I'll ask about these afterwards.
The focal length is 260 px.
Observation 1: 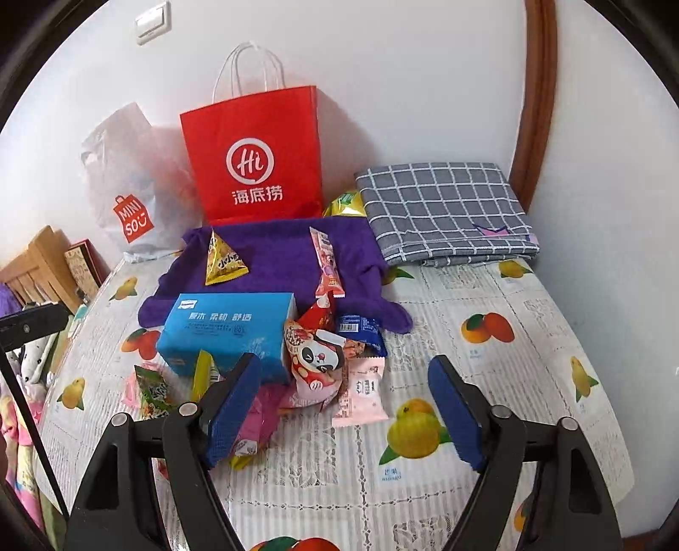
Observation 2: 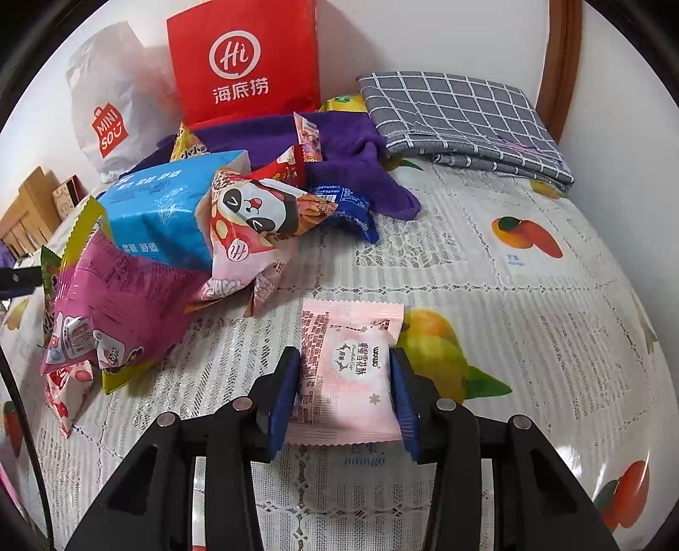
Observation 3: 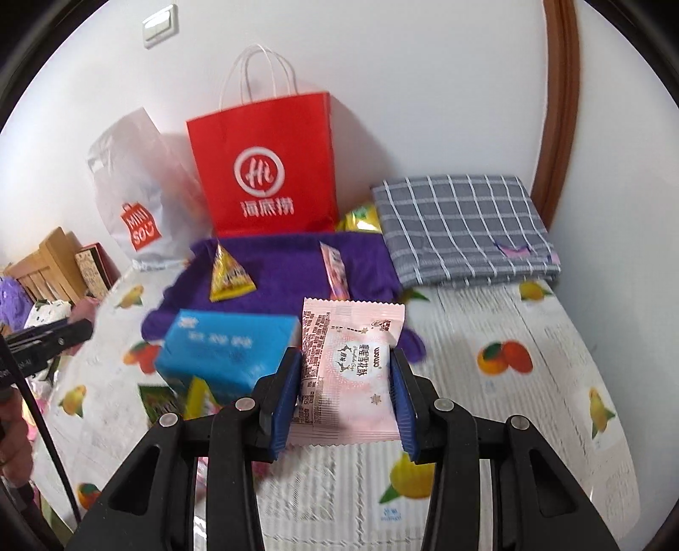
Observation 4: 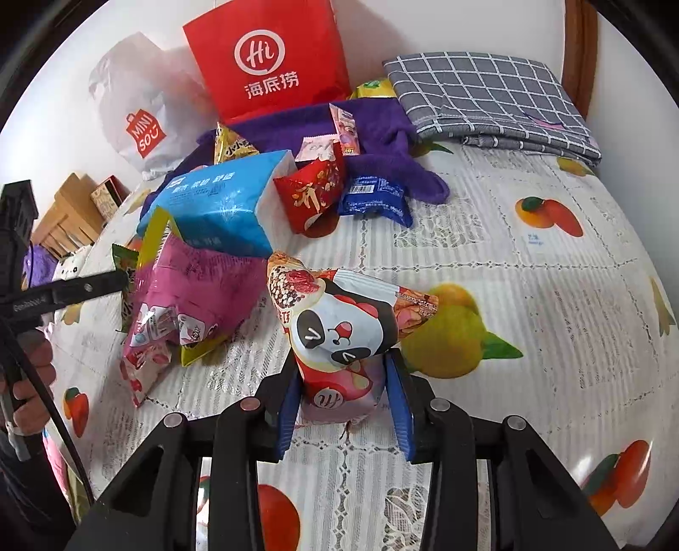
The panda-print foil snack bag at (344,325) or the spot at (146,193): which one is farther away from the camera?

The spot at (146,193).

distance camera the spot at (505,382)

Around 4.8 inches.

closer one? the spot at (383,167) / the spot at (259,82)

The spot at (383,167).

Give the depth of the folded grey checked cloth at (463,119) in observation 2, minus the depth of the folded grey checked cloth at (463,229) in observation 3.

-4.3 inches.

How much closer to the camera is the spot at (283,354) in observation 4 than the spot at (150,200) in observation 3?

7.5 inches.

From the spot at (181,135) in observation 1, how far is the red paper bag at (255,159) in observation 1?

Around 8.9 inches.

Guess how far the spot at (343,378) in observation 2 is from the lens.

Around 4.1 inches.

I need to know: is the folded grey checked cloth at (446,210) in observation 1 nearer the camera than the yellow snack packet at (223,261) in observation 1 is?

No.

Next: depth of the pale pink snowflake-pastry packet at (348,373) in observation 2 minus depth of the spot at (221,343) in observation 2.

Around -1.0 inches.

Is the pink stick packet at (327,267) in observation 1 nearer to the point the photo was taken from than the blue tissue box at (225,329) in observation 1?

No.

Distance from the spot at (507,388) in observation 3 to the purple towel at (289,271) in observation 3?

Around 13.8 inches.

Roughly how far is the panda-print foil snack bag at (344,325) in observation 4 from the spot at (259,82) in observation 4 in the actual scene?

Around 16.8 inches.

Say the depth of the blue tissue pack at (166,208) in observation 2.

Around 4.8 inches.

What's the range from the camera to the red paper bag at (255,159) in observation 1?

Around 14.6 inches.

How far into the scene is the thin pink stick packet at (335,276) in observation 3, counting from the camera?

Around 13.9 inches.

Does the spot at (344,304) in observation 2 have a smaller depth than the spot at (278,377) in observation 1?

Yes.

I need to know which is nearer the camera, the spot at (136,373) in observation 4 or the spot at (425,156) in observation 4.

The spot at (136,373) in observation 4.

